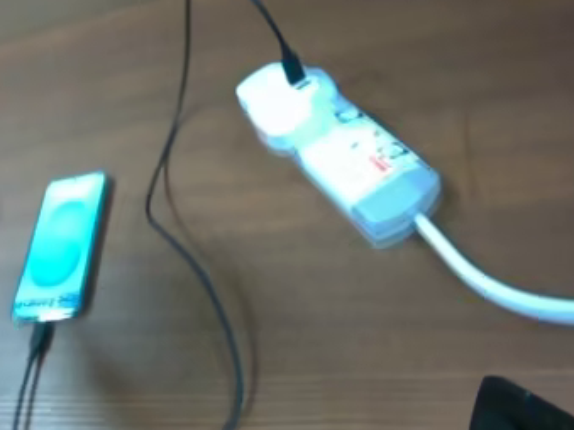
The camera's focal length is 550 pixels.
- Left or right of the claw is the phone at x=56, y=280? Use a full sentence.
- Relative to the end effector, the phone at x=56, y=280 falls on the left.
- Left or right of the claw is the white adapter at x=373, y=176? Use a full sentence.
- Relative to the end effector, the white adapter at x=373, y=176 falls on the right.
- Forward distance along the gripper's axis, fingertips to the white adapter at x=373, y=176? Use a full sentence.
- Only counting the approach direction, the white adapter at x=373, y=176 is forward of the fingertip plane by 305 mm.
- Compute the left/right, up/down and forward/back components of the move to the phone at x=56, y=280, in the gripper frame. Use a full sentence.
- The hand-frame displacement from the fingertips to the phone at x=56, y=280 is 132 mm to the left, 187 mm down and 328 mm forward.
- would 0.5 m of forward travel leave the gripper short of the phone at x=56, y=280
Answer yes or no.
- no
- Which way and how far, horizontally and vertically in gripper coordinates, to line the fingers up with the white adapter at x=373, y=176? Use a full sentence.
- The sideways and vertical offset from the gripper's axis to the white adapter at x=373, y=176 is 120 mm to the right and 82 mm down.
